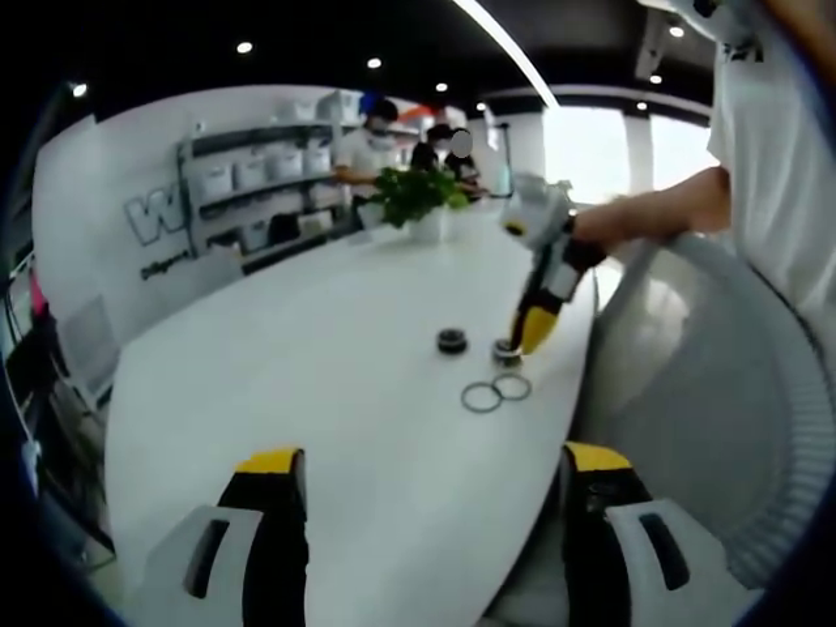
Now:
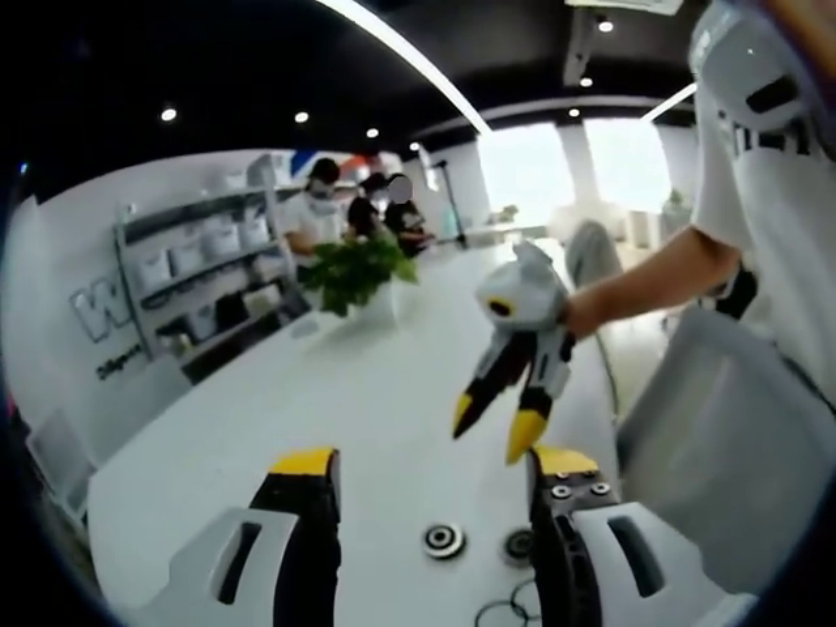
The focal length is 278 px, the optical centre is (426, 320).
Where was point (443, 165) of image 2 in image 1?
[505, 127]
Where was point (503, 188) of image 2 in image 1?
[561, 163]
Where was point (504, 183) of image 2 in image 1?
[564, 158]
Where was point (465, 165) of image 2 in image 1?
[528, 133]
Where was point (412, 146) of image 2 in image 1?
[478, 106]
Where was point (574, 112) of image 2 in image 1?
[641, 106]
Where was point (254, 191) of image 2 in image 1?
[321, 124]
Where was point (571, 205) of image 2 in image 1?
[624, 192]
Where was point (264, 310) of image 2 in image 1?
[315, 232]
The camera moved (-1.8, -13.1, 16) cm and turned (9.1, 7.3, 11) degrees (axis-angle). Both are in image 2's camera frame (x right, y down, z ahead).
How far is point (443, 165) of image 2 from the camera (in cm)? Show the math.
Match in image 1: (505, 127)
Lens distortion: too large to triangulate
Depth ≈ 190.5 cm
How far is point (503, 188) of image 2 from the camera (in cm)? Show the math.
Match in image 1: (561, 163)
Lens distortion: too large to triangulate
Depth ≈ 463.8 cm
